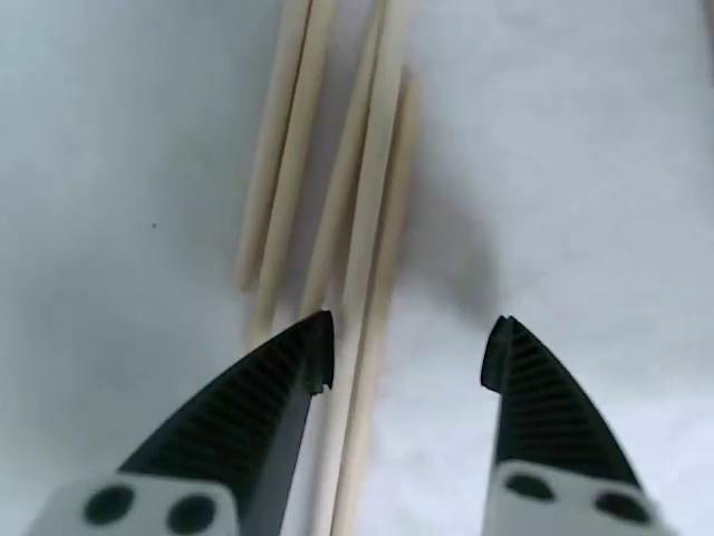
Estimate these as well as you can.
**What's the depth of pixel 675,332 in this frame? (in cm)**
12.6

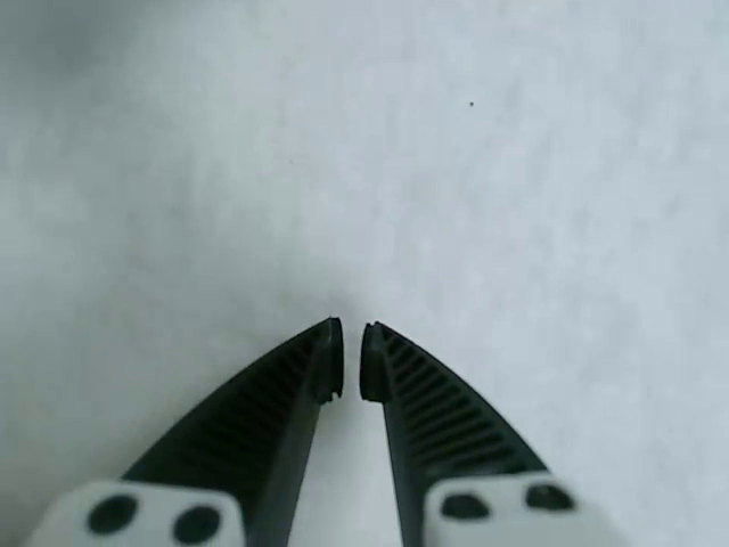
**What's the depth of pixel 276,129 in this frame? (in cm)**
13.4

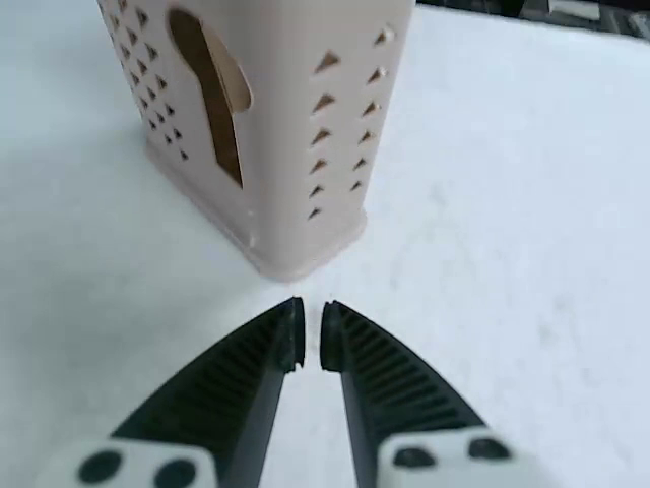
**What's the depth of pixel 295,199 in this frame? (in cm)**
18.6

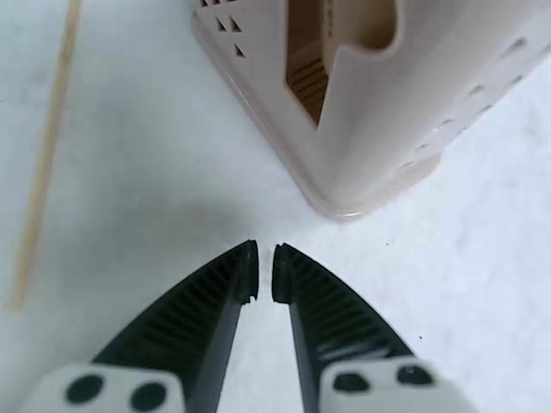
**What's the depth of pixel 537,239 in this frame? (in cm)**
17.6

